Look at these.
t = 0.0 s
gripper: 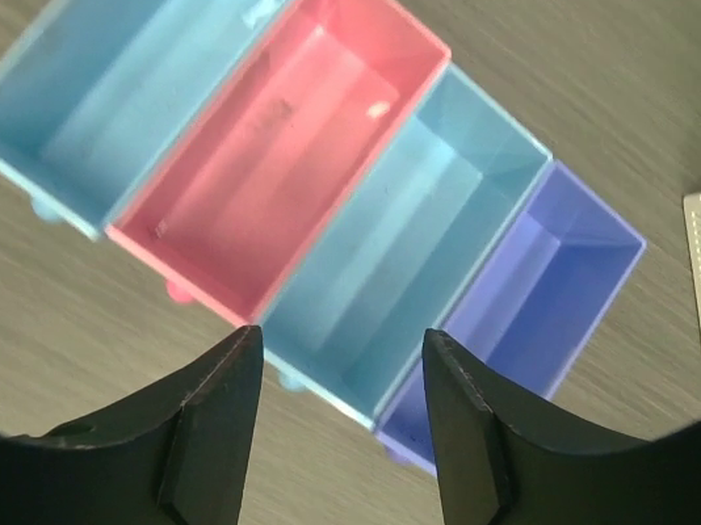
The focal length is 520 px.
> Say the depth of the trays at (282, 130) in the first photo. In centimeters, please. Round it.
Around 30 cm.
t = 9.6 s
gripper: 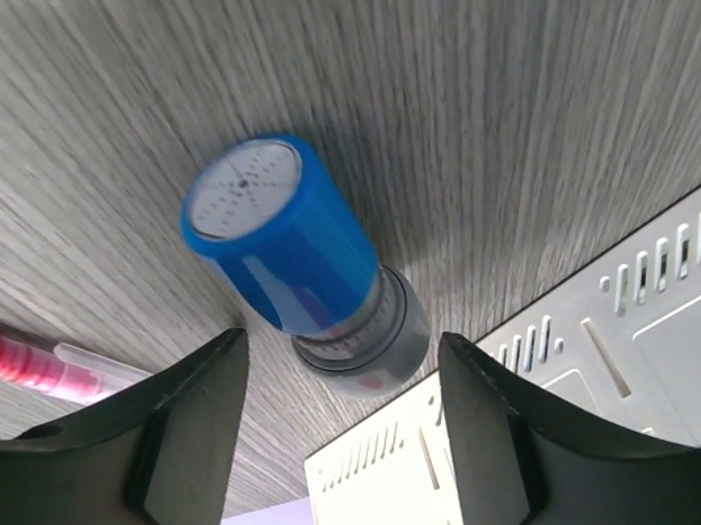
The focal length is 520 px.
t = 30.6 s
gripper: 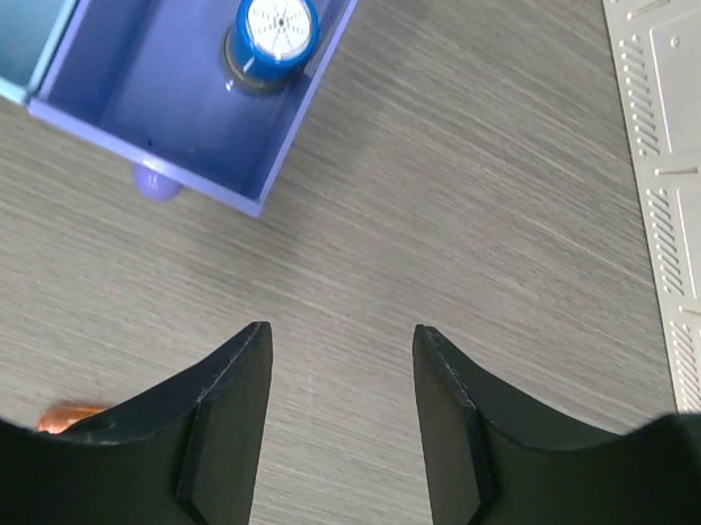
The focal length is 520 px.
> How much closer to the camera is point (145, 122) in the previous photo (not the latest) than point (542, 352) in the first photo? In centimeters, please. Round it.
20 cm.
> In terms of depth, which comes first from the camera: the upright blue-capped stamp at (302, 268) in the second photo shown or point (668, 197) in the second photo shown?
The upright blue-capped stamp at (302, 268) in the second photo shown.
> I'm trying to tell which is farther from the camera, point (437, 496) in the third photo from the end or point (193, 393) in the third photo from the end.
Point (437, 496) in the third photo from the end.
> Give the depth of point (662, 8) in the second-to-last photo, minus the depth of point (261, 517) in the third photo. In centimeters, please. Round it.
-17 cm.
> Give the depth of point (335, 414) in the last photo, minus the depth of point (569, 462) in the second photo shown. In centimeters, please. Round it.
21 cm.
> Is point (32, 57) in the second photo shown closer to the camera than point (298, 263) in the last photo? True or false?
True.
